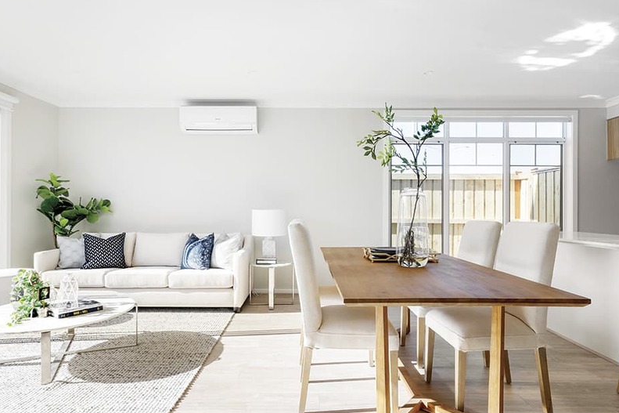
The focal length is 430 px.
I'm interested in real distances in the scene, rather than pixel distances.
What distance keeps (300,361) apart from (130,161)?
3910 mm

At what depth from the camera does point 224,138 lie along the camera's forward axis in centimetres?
566

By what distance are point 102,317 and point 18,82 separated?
3318 millimetres

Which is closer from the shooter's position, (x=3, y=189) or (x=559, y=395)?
(x=559, y=395)

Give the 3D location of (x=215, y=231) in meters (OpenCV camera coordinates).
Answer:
(-1.24, 0.33, 5.69)

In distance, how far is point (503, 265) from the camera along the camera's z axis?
2745 millimetres

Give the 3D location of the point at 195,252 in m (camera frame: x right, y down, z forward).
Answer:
(-1.30, 0.53, 4.89)

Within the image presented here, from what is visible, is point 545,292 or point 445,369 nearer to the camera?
point 545,292

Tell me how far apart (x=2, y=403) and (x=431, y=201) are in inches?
190

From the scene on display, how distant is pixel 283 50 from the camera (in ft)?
12.3

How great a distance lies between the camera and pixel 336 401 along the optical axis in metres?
2.42

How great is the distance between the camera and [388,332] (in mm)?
2013

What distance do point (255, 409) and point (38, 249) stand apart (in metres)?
4.39

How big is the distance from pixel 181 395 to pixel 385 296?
1519 mm

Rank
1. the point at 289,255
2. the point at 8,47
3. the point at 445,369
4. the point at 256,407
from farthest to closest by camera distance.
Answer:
the point at 289,255, the point at 8,47, the point at 445,369, the point at 256,407

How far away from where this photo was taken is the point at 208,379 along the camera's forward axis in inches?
108

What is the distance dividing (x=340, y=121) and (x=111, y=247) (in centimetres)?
321

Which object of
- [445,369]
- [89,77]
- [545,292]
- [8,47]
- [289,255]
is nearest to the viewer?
[545,292]

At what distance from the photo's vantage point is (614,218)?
18.3 feet

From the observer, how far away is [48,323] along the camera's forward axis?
8.97 feet

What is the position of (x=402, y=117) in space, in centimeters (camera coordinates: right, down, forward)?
(121, -116, 560)

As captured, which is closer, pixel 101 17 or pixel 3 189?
pixel 101 17

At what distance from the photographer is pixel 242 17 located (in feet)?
10.2
